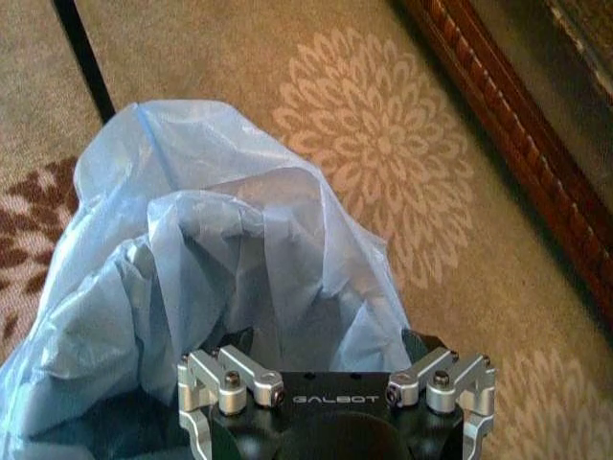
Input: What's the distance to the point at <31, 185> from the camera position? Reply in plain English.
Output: Looking through the camera, the point at <31, 185> is about 15.8 inches away.
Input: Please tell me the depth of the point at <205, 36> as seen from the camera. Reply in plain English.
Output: The point at <205, 36> lies at roughly 22.0 inches from the camera.
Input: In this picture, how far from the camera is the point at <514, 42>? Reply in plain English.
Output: The z-distance from the camera to the point at <514, 42> is 21.0 inches.
